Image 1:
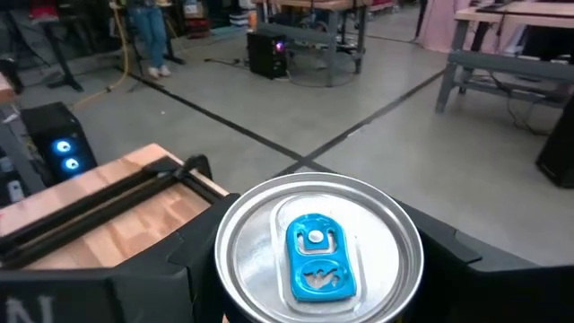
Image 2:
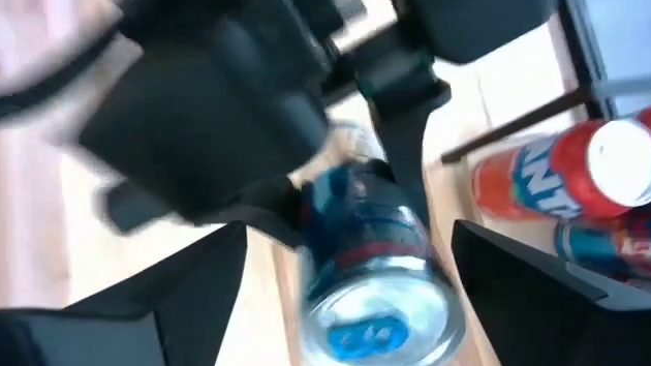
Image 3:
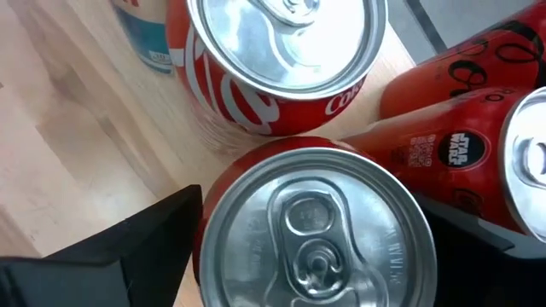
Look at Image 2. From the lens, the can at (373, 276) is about 0.10 m away.
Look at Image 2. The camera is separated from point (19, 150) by 0.30 m.
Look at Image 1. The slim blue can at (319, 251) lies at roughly 0.07 m from the camera.
